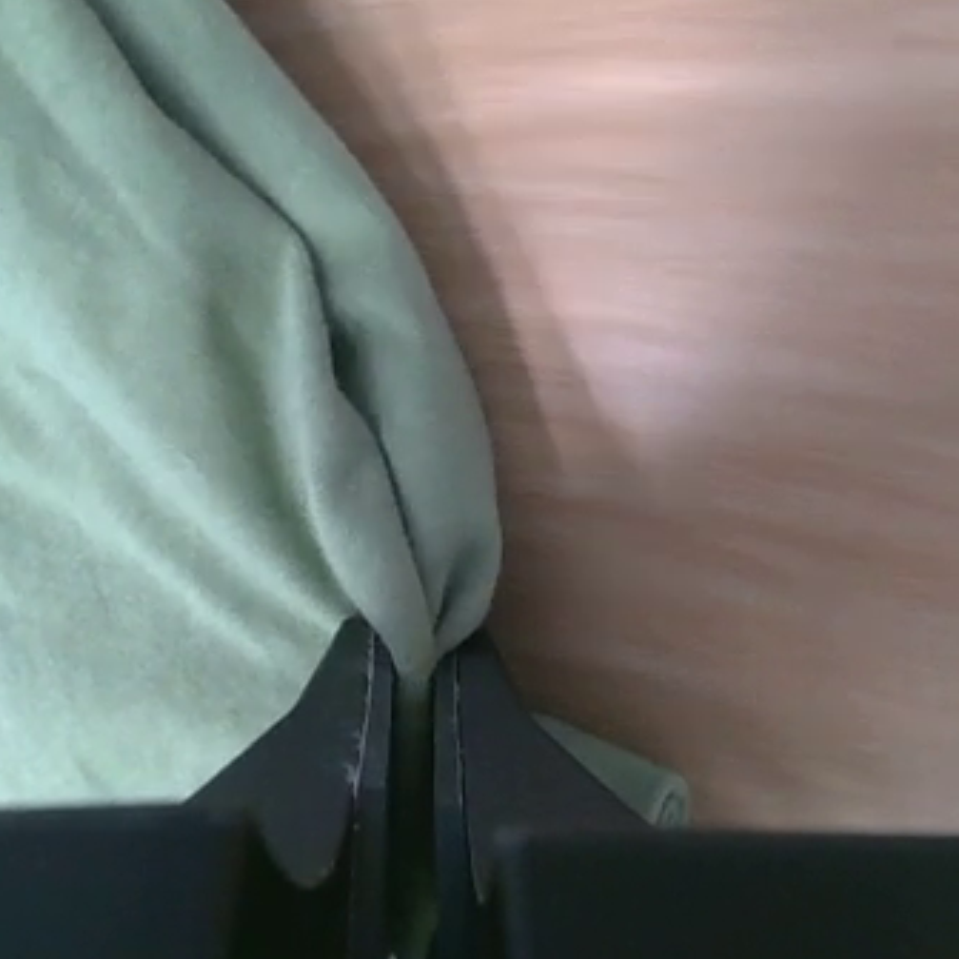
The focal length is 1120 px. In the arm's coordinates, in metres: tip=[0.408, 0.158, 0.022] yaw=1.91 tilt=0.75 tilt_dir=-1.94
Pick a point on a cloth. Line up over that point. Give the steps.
Cloth: pixel (1, 381)
Spot straight below the gripper: (455, 625)
Error right in the picture ≈ -0.073 m
Error up in the picture ≈ 0.026 m
Picture right, in the arm's axes = (cos(yaw), sin(yaw)) = (cos(1.91), sin(1.91)) = (-0.333, 0.943)
Picture up, in the arm's axes = (-sin(yaw), cos(yaw)) = (-0.943, -0.333)
Move = error right × picture right + error up × picture up = -0.073 × (-0.333, 0.943) + 0.026 × (-0.943, -0.333) = (0.000, -0.077) m
Goal = tip + move = (0.408, 0.158) + (0.000, -0.077) = (0.408, 0.081) m
Distance to move = √(0.000² + (-0.077)²) = 0.077 m
Lined up already (within 0.02 m)? 0.077 ≥ 0.02, so no
